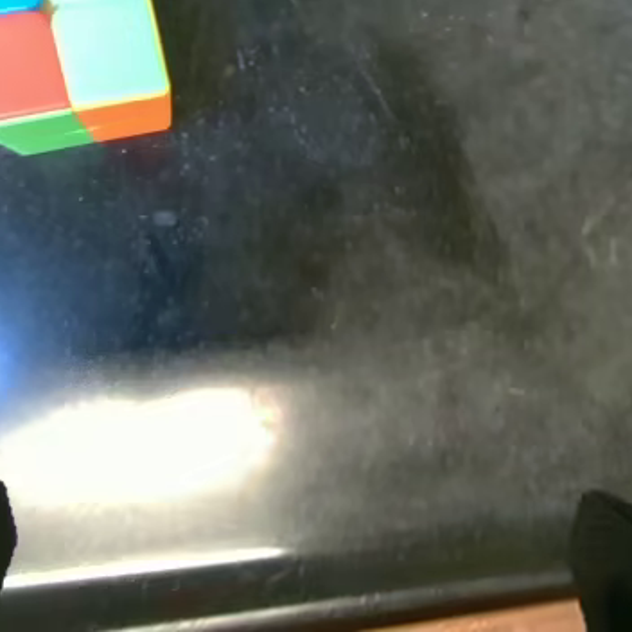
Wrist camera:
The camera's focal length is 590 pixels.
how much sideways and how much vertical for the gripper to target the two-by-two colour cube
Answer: Left by 59 millimeters / up by 64 millimeters.
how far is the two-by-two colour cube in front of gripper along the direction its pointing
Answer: 81 millimeters.
